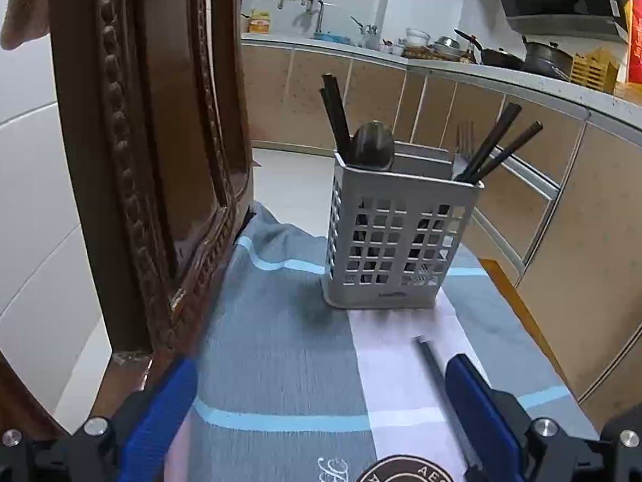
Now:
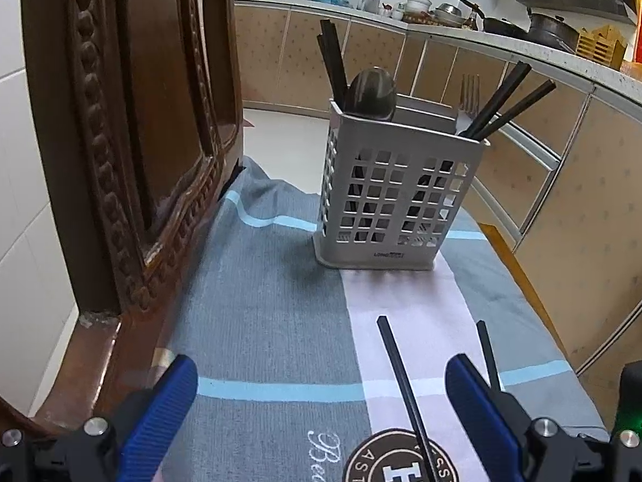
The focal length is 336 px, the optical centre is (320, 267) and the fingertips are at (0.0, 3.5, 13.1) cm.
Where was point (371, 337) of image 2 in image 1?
[376, 371]
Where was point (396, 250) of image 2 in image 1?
[400, 290]
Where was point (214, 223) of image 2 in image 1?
[228, 268]
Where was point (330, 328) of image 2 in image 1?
[338, 364]
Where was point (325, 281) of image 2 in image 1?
[333, 321]
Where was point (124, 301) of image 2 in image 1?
[154, 342]
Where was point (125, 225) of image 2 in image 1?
[155, 275]
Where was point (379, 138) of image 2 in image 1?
[379, 187]
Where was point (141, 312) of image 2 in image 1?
[167, 351]
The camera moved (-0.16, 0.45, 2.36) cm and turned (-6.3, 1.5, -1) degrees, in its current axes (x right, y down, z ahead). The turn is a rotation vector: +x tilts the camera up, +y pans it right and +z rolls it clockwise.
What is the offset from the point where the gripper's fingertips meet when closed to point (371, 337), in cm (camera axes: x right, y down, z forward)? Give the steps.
In image 1: (376, 371)
Lens distortion: small
Without the rotation = (376, 371) rotated by (6.3, -1.5, 1) degrees = (364, 332)
Disparity in x = 364 - 371 = -7 px, too small to triangulate
Estimated depth ≈ 28.0 cm
Right of the camera = (x - centre x) × depth / focal length = (371 - 320) × 28.0 / 336 = 4.2 cm
Down from the camera = (y - centre y) × depth / focal length = (337 - 267) × 28.0 / 336 = 5.8 cm
From the fingertips = (right, down, depth) - fingertips = (4.2, 5.8, 28.0) - (0.0, 3.5, 13.1) = (4.2, 2.3, 14.9) cm
Between the fingers? no
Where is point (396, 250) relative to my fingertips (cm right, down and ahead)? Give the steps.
In image 1: (400, 290)
Lens distortion: small
Without the rotation = (400, 290) rotated by (6.3, -1.5, 1) degrees = (391, 254)
Disparity in x = 391 - 396 = -5 px, too small to triangulate
Estimated depth ≈ 33.9 cm
Right of the camera ≈ 7.9 cm
Down from the camera ≈ -1.7 cm
From the fingertips = (right, down, depth) - fingertips = (7.9, -1.7, 33.9) - (0.0, 3.5, 13.1) = (7.9, -5.2, 20.8) cm
Between the fingers? no
